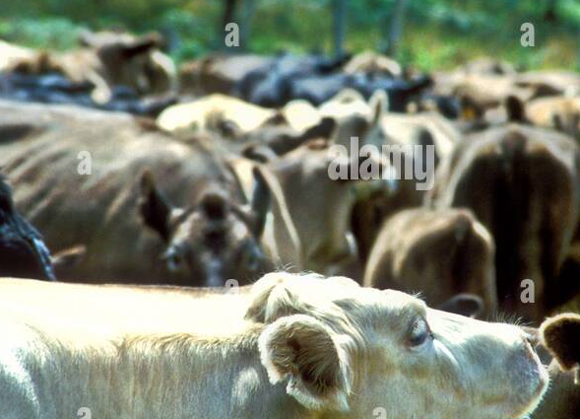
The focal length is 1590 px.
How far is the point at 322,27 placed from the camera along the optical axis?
49245mm

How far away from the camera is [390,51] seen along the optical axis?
4320cm

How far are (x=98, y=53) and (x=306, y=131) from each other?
11.1 meters

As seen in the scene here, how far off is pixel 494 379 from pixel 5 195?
3605mm

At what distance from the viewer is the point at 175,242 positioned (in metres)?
8.80

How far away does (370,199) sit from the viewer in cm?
1277

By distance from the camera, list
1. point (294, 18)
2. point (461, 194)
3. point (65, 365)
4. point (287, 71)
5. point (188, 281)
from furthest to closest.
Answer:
point (294, 18) → point (287, 71) → point (461, 194) → point (188, 281) → point (65, 365)

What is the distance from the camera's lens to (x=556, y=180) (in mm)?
11595

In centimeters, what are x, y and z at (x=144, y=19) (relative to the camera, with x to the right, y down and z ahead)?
(-444, -580, 4890)

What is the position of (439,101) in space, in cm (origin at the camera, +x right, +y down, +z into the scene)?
(190, -138, 2014)

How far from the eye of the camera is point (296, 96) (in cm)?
2191

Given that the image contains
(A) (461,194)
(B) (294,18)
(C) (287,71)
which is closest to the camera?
(A) (461,194)

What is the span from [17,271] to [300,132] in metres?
7.93

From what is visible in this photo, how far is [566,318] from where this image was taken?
4885 mm

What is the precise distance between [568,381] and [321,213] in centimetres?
698

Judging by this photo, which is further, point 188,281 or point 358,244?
point 358,244

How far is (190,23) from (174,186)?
3925 centimetres

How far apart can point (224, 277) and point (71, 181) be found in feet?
6.92

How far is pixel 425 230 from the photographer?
393 inches

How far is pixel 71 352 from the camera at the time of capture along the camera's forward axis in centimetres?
387

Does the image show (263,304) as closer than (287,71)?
Yes

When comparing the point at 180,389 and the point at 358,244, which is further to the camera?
the point at 358,244

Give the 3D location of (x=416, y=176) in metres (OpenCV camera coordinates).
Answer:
(1.09, -0.28, 13.76)
